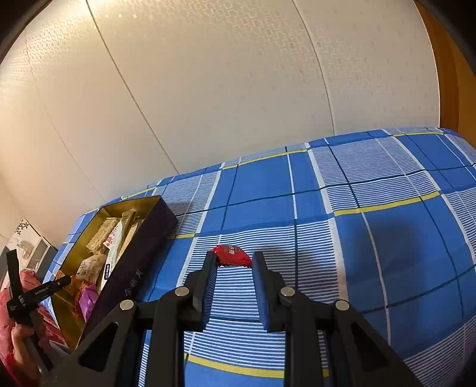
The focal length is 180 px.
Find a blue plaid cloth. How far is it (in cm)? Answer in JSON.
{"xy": [372, 238], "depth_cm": 14.1}
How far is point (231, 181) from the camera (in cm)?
31.3
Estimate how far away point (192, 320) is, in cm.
6.2
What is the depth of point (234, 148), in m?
0.392
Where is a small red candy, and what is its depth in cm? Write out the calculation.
Position in the image: (233, 254)
Opposite edges: (230, 266), (231, 245)
Apparent size = √((231 - 230)² + (266 - 245)²) = 21 px
True size ≈ 1.5 cm
Depth = focal length · true size / apparent size = 180 · 1.5 / 21 = 12.9 cm
